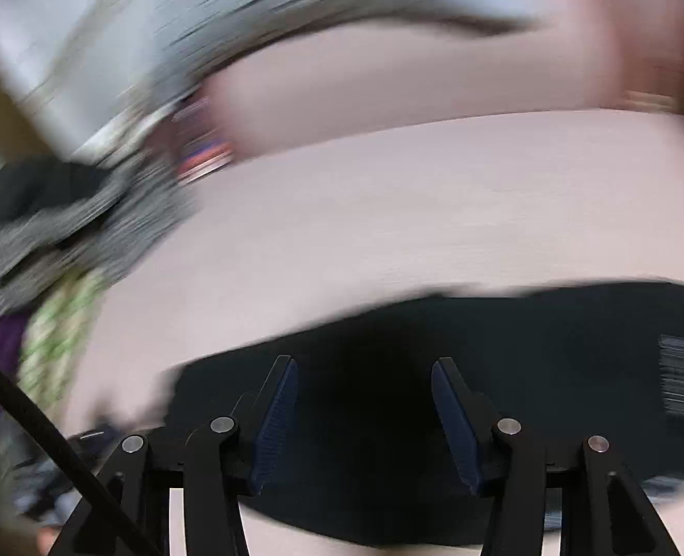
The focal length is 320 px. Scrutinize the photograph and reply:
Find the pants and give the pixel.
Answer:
(549, 364)

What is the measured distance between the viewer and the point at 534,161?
330 millimetres

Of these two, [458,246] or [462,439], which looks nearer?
[462,439]

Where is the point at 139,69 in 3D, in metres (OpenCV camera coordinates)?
(-0.446, -0.446, 0.470)

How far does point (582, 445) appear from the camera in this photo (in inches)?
2.27

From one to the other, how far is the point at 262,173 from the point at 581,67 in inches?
22.74

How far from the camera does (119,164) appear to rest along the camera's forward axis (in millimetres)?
482

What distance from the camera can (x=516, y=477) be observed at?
53 millimetres

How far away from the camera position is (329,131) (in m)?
0.532

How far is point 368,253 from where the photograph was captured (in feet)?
1.128

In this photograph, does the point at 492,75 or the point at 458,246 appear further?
the point at 492,75

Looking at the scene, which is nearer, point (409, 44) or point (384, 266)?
point (384, 266)

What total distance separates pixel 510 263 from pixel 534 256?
0.090 ft

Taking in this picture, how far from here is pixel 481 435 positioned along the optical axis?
0.071 m

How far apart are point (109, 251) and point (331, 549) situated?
600mm

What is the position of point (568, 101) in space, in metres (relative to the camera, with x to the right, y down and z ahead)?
(0.377, -0.304, 0.375)

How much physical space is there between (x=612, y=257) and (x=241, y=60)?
2.125ft

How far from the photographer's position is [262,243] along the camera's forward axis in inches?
16.23
